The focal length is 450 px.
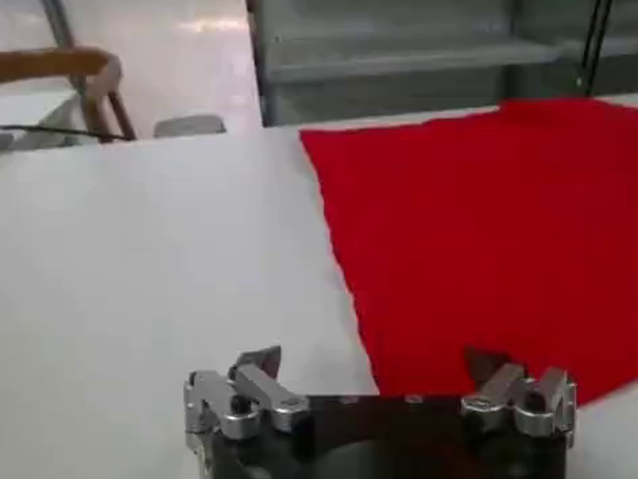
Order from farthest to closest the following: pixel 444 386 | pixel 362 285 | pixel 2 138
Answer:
pixel 2 138, pixel 362 285, pixel 444 386

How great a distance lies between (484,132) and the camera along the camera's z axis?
56.3 centimetres

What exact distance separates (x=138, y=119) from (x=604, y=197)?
72.99 inches

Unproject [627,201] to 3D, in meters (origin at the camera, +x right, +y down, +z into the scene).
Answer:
(0.289, -0.035, 0.396)

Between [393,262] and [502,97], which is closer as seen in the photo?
[393,262]

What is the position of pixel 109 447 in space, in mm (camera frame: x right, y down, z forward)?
(-107, 107, 233)

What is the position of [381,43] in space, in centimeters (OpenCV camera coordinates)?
(20.8, -65.1, 147.5)

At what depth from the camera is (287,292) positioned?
33.0 cm

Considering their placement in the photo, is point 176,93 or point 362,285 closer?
point 362,285

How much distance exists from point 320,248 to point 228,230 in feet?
0.307

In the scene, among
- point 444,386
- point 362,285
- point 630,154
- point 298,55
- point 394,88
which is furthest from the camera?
point 394,88

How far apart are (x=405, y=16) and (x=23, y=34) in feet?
4.576

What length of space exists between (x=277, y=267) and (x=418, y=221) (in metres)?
0.134

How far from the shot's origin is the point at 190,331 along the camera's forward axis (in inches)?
11.90

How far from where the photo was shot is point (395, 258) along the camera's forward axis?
35.0 cm

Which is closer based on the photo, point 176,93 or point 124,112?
point 124,112

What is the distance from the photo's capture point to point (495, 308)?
0.293m

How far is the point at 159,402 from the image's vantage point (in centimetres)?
25.5

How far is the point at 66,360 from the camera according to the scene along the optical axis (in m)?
0.289

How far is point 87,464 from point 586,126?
63.6 cm

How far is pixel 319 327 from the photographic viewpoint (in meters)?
0.296

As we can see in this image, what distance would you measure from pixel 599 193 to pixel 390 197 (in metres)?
0.202

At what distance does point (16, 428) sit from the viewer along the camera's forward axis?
24.9 centimetres
